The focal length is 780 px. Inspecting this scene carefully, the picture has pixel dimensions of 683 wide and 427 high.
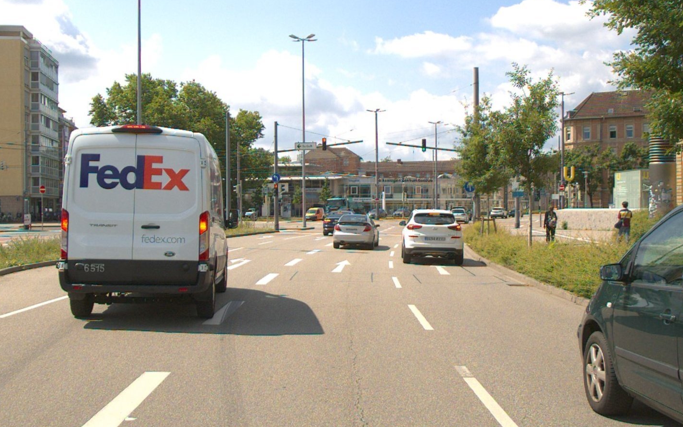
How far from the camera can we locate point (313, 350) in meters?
8.81

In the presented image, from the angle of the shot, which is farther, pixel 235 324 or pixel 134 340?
pixel 235 324

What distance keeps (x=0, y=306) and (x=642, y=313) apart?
9953mm

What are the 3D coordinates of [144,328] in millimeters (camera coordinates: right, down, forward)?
(-2570, 1423, 10061)

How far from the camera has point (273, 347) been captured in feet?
29.2

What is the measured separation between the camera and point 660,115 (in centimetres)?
1003

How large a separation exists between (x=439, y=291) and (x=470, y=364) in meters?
7.46

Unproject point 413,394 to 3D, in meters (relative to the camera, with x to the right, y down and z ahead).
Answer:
(0.63, 1.50, 6.82)

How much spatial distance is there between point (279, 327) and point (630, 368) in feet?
18.0

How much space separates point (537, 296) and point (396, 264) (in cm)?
882

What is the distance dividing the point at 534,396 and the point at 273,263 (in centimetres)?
1668

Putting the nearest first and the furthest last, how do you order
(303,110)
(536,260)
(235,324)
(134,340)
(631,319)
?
(631,319) < (134,340) < (235,324) < (536,260) < (303,110)

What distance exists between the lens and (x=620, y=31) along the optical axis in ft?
36.9

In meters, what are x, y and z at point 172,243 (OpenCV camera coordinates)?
(-2.14, 0.36, 9.78)

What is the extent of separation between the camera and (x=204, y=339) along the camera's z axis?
372 inches

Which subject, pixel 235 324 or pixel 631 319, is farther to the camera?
pixel 235 324

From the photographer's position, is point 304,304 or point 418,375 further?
point 304,304

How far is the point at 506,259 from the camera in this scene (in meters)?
23.4

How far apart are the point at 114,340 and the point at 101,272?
39.5 inches

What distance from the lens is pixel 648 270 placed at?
5.24m

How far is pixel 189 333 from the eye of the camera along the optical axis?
9.70m

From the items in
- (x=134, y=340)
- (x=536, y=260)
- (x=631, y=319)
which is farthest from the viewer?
(x=536, y=260)

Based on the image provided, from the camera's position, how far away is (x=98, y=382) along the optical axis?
22.9 ft
